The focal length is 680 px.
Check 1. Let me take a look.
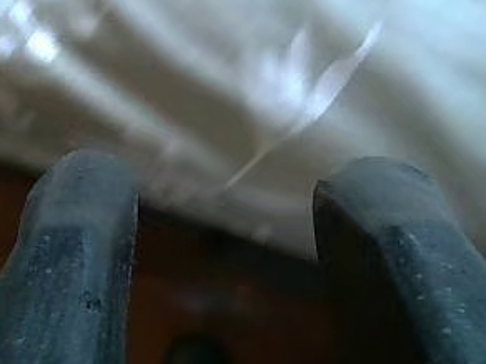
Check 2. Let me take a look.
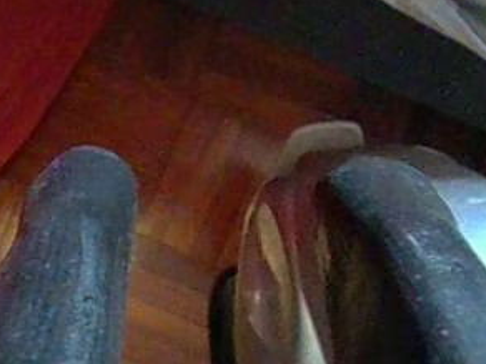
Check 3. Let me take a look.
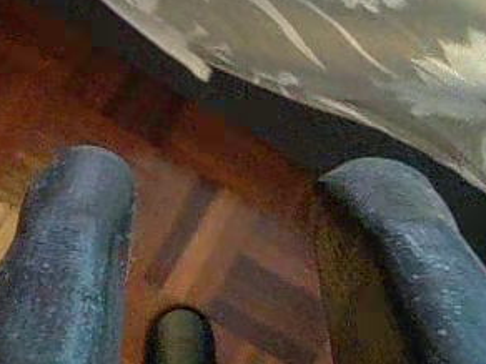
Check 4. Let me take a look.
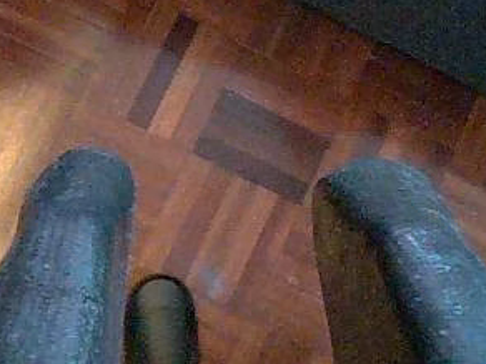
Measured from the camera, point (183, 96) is 703 mm away.
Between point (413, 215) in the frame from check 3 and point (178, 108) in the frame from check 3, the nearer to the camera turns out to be point (413, 215) in the frame from check 3.
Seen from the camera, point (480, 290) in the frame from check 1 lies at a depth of 68 mm.
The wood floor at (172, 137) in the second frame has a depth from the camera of 580 mm.
